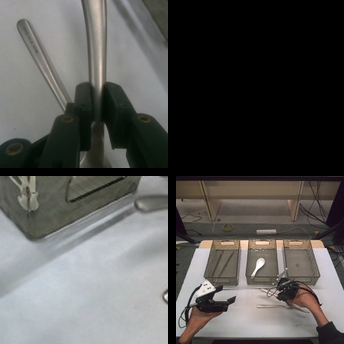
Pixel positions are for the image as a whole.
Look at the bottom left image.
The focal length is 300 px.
[request] Point (140, 180) or point (37, 183), which one's closer?
[reply] Point (37, 183)
[request] What's the straight distance from point (37, 183) over to point (149, 298)?
[reply] Approximately 12.8 centimetres
[request] dist point (140, 180) to point (26, 194)?
[reply] Approximately 17.4 centimetres
[request] What's the length of the vector from point (86, 182) to point (151, 314)?
[reply] Approximately 16.9 centimetres
[request] what is distance of point (149, 298) to the camera
[reply] Approximately 24.7 centimetres
